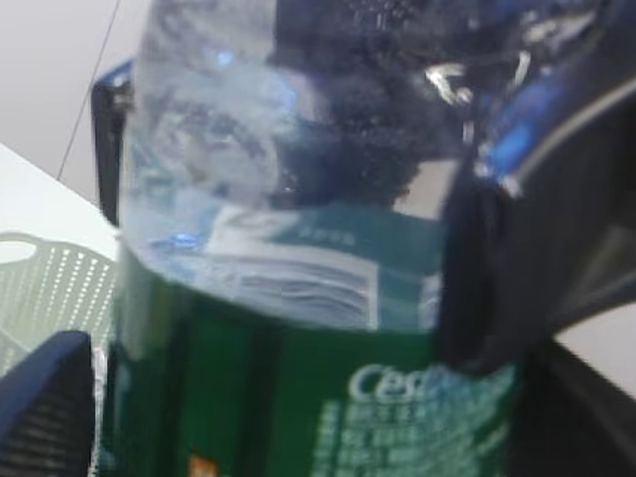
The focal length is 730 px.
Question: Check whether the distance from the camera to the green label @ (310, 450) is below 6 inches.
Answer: yes

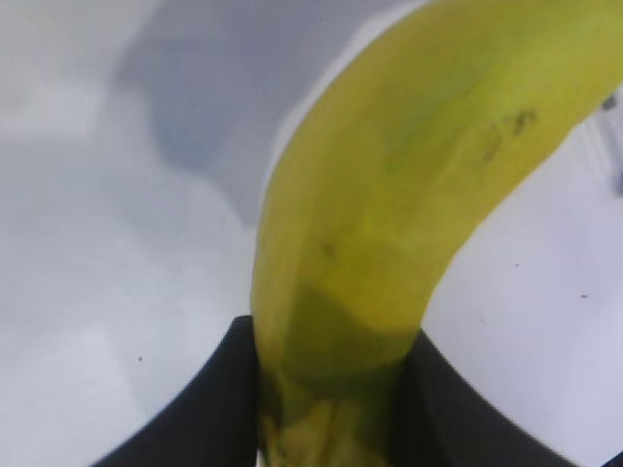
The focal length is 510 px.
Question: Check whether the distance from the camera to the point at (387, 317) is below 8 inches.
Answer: yes

